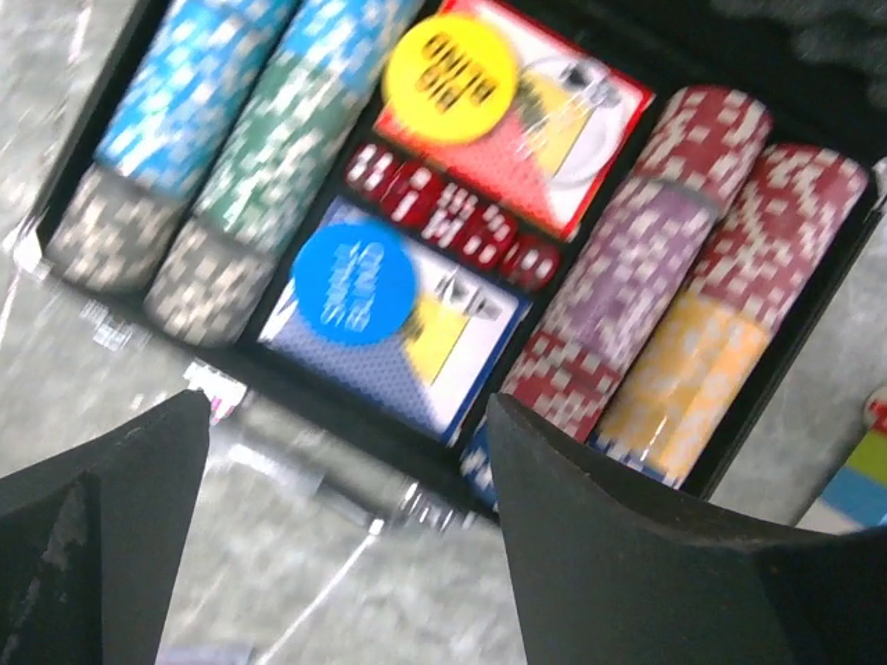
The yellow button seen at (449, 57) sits 15.2 cm from the gripper's fingertips.
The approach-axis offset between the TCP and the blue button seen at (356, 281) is 8.7 cm.
